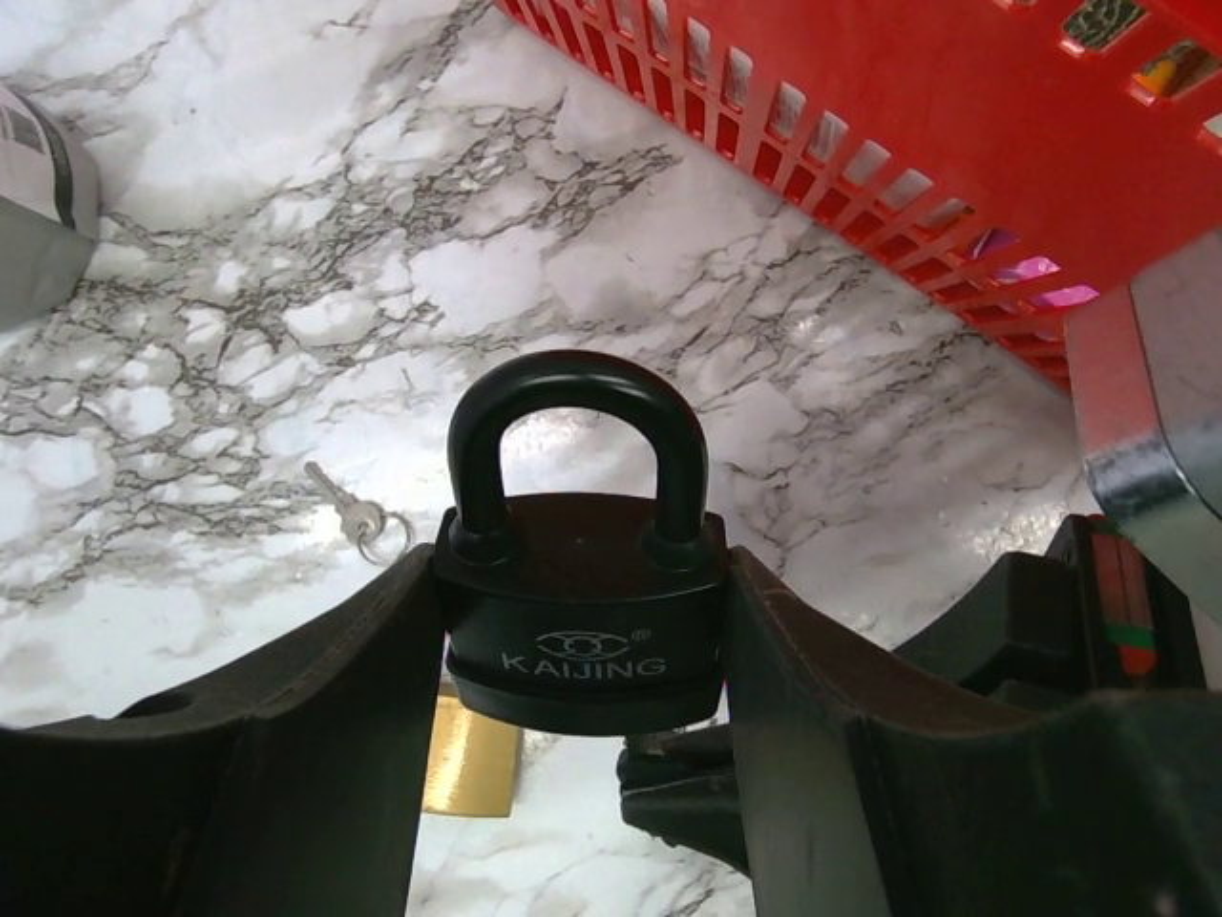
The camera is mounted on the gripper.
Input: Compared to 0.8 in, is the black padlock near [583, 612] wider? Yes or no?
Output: Yes
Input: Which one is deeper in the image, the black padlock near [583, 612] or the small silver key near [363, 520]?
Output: The farther one is the small silver key.
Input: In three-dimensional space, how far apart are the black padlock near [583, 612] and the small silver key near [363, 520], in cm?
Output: Around 22.6 cm, point to point.
